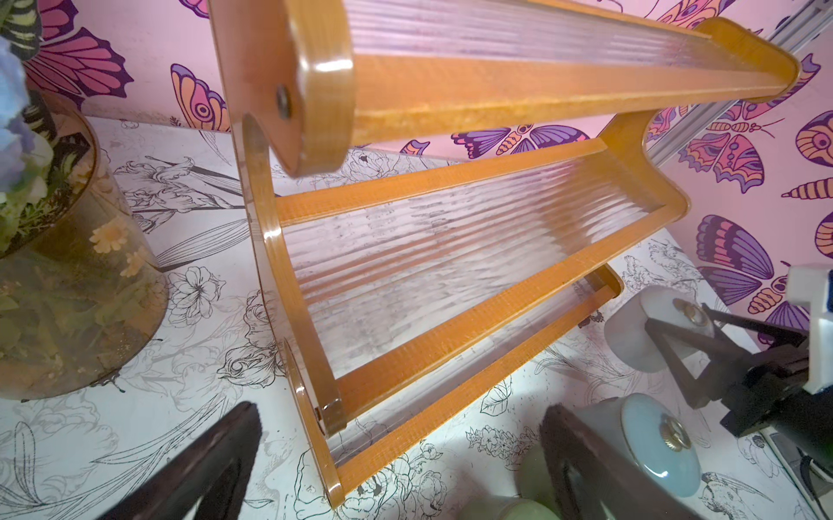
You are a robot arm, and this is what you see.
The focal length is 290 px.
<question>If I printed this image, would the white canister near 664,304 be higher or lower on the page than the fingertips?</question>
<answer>higher</answer>
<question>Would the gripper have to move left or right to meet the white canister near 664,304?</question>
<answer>right</answer>
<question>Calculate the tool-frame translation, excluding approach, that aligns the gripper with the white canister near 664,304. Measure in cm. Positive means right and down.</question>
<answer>[29.0, 10.4]</answer>
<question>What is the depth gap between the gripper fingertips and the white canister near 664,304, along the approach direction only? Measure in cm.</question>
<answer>20.2</answer>
